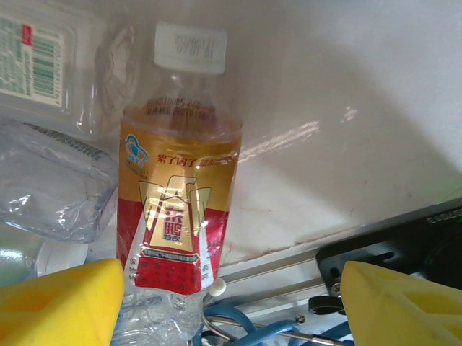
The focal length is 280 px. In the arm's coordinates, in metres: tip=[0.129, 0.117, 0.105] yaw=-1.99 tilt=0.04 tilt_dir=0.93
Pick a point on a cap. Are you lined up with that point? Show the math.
Cap: at (183, 48)
Where the gripper would land: (237, 194)
Gap right in the picture ≈ -0.029 m
Gap up in the picture ≈ 0.065 m
Picture right, in the arm's axes = (cos(yaw), sin(yaw)) = (cos(-1.99), sin(-1.99)) = (-0.407, -0.913)
Picture up, in the arm's axes = (-sin(yaw), cos(yaw)) = (0.913, -0.407)
Move = gap right × picture right + gap up × picture up = -0.029 × (-0.407, -0.913) + 0.065 × (0.913, -0.407) = (0.071, 0.000) m
New position = tip + move = (0.129, 0.117) + (0.071, 0.000) = (0.200, 0.117) m
Length of the move = √(0.071² + 0.000²) = 0.071 m
Lined up (within 0.02 m)? 0.071 ≥ 0.02, so no
